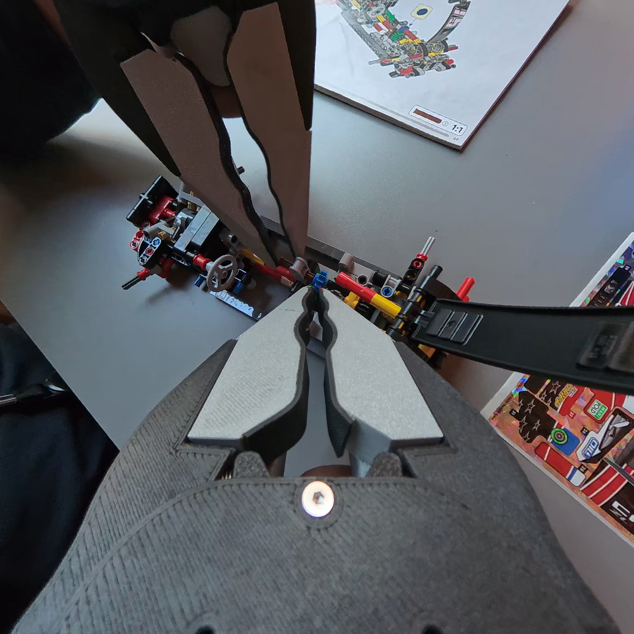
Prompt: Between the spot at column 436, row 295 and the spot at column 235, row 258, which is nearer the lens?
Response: the spot at column 436, row 295

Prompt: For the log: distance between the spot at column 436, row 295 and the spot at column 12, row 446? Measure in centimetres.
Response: Close to 27.7 cm.

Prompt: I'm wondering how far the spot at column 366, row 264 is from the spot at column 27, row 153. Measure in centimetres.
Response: 34.2 cm

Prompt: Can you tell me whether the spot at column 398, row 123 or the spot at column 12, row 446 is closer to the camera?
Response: The nearer one is the spot at column 12, row 446.

